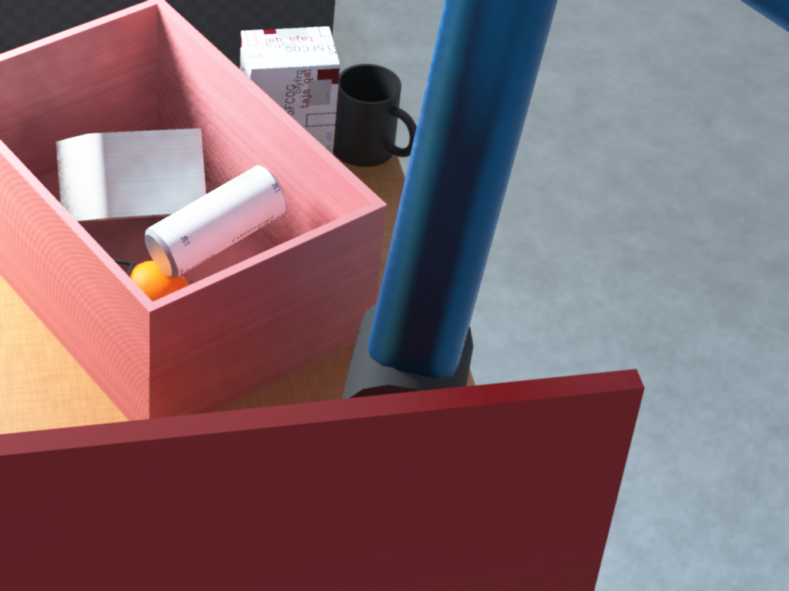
> Determine whether the bin is narrower than 0.1 metres.
1. No
2. Yes
2
> Test: the can width greater than 0.07 metres?
1. Yes
2. No
2
